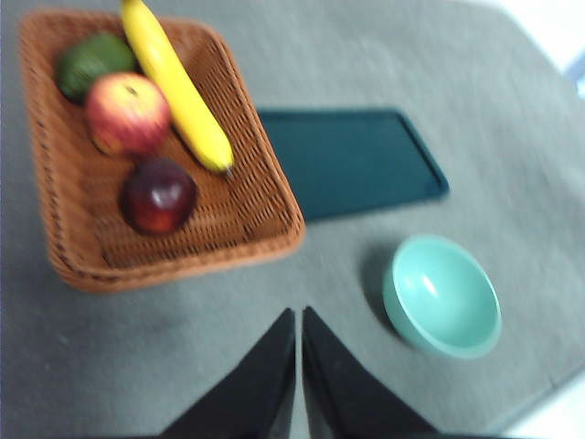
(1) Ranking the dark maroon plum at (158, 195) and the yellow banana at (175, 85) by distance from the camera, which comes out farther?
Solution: the yellow banana
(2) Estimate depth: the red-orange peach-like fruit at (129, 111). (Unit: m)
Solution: approx. 0.349 metres
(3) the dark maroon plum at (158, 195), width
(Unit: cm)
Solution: approx. 5.6 centimetres
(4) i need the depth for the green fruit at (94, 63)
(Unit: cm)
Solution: approx. 37.9 centimetres
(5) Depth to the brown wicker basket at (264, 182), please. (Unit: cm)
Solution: approx. 39.6 centimetres
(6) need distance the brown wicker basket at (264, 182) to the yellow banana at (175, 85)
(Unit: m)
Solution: approx. 0.130 metres
